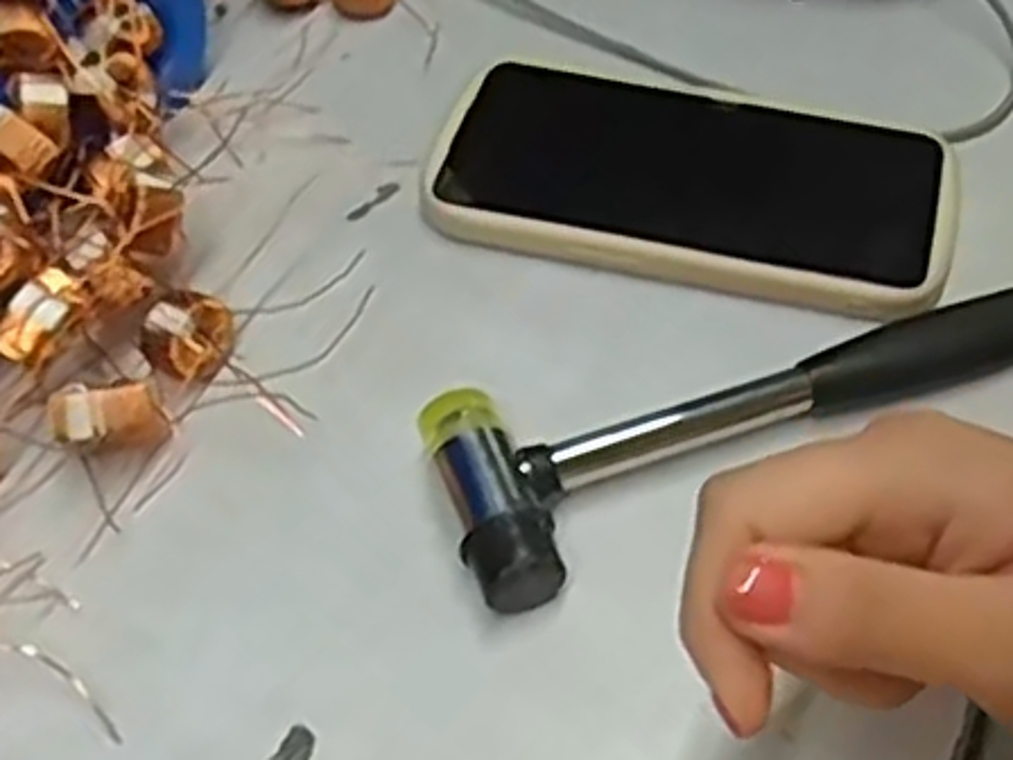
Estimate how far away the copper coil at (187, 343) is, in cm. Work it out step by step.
Opposite edges: (139, 336), (236, 336)
Actual size parallel to the image plane ≈ 2.7 cm
Size in pixels = 236 - 139 = 97 px
Focal length ≈ 1310 px
Depth = focal length × actual size / size in pixels = 1310 × 2.7 / 97 = 36.5 cm
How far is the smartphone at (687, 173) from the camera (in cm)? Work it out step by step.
Opposite edges: (438, 142), (956, 237)
Actual size parallel to the image plane ≈ 17.4 cm
Size in pixels = √((956 - 438)² + (237 - 142)²) = 527 px
Depth = focal length × actual size / size in pixels = 1310 × 17.4 / 527 = 43.3 cm
